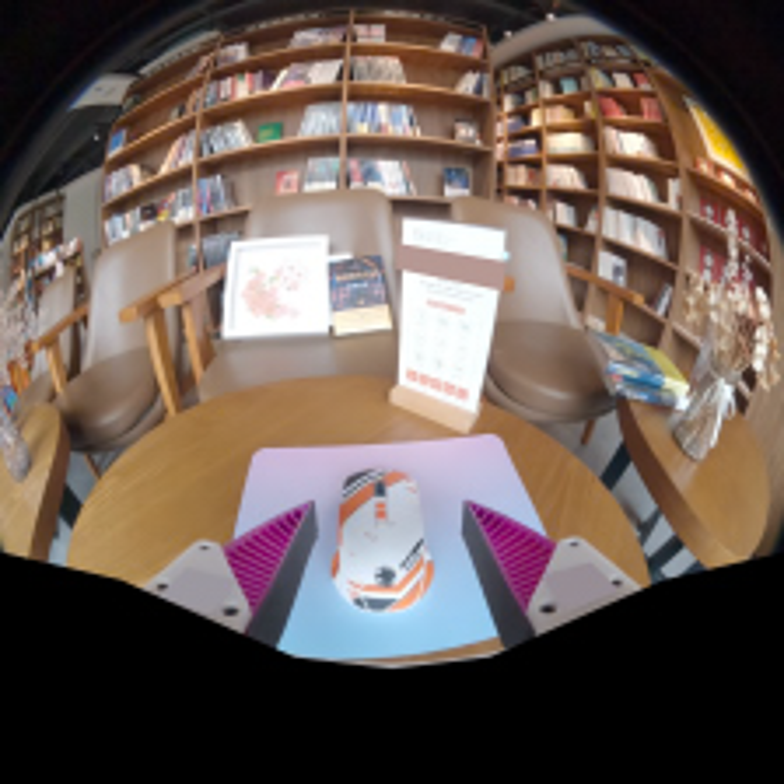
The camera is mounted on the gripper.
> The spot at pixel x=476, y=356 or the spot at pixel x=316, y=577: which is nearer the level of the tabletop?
spot at pixel x=316, y=577
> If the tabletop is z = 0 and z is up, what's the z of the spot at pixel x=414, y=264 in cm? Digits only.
16.3
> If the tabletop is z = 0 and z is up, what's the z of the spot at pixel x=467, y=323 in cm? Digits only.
11.6
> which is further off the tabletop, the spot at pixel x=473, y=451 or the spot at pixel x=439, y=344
spot at pixel x=439, y=344
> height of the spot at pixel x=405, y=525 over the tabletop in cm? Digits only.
4.0
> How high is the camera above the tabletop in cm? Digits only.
22.5
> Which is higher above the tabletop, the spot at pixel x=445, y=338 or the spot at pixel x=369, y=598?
spot at pixel x=445, y=338
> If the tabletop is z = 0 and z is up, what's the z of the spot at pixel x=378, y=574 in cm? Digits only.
3.7
